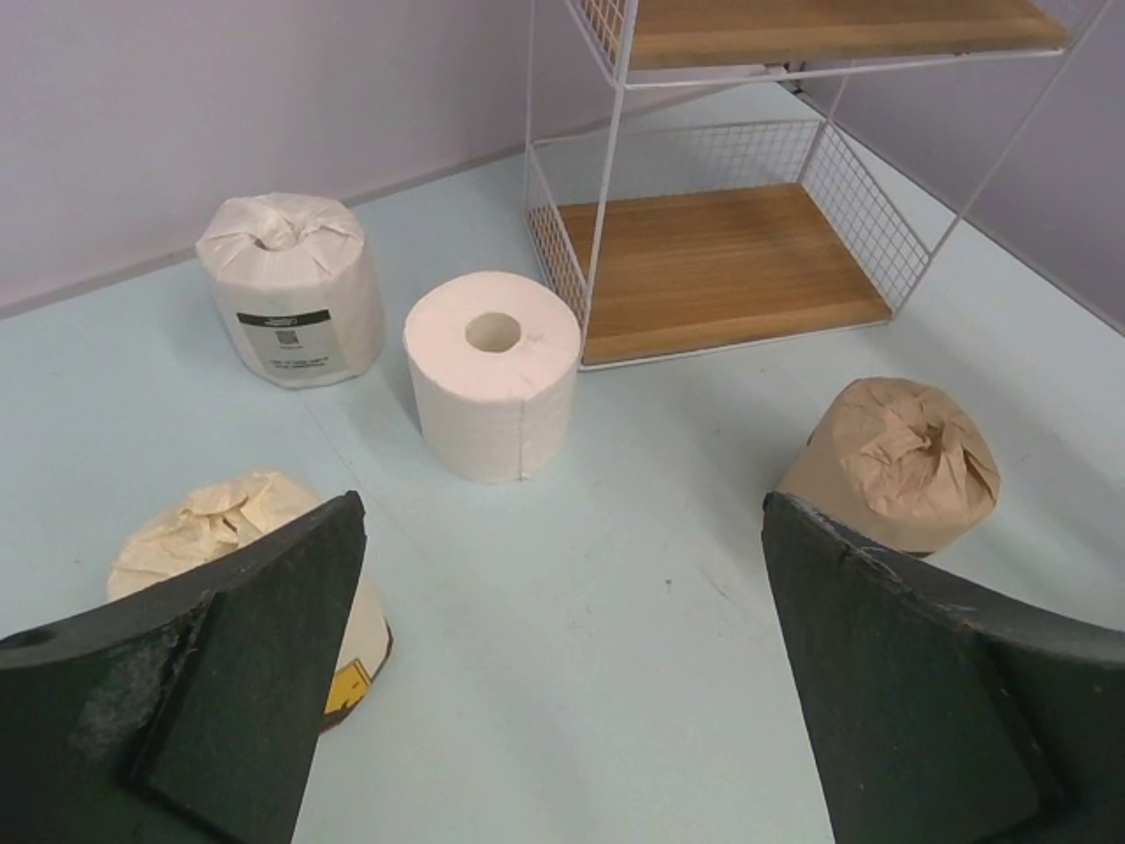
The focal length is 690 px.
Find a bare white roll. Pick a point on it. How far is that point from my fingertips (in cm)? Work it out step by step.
Where the fingertips would meet: at (559, 509), depth: about 14.9 cm
Bare white roll: at (494, 343), depth: about 46.4 cm
Ahead = object depth - fingertip depth = 46.4 - 14.9 = 31.5 cm
Right of the fingertips: about -4.8 cm
Down from the fingertips: about -7.4 cm
Total distance = sqrt(ahead^2 + right^2 + down^2) = sqrt(31.5^2 + (-4.8)^2 + (-7.4)^2) = 32.7 cm
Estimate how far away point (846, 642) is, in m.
0.10
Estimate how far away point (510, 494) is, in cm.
48.9
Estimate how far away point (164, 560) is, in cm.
32.4
